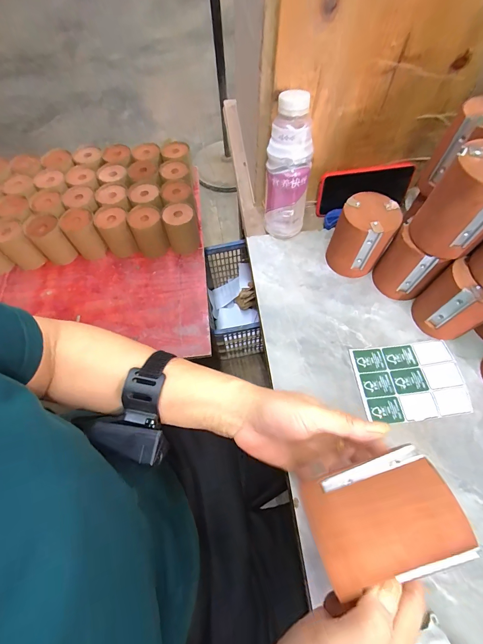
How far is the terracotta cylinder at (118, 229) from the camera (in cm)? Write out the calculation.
Edge pixels: (106, 207), (123, 258)
True size ≈ 14.5 cm
Apparent size = √((123 - 106)² + (258 - 207)²) = 54 px
Focal length ≈ 290 px
Distance from the camera = focal length × true size / apparent size = 290 × 14.5 / 54 = 77.9 cm
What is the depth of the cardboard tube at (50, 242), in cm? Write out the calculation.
Edge pixels: (33, 215), (70, 263)
True size ≈ 16.1 cm
Apparent size = √((70 - 33)² + (263 - 215)²) = 61 px
Distance from the camera = focal length × true size / apparent size = 290 × 16.1 / 61 = 76.5 cm
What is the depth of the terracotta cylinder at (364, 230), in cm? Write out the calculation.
Edge pixels: (382, 194), (341, 275)
True size ≈ 13.7 cm
Apparent size = √((382 - 341)² + (275 - 194)²) = 91 px
Distance from the camera = focal length × true size / apparent size = 290 × 13.7 / 91 = 43.7 cm
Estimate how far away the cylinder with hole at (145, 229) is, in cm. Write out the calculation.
Edge pixels: (139, 206), (157, 258)
True size ≈ 15.0 cm
Apparent size = √((157 - 139)² + (258 - 206)²) = 55 px
Distance from the camera = focal length × true size / apparent size = 290 × 15.0 / 55 = 79.1 cm
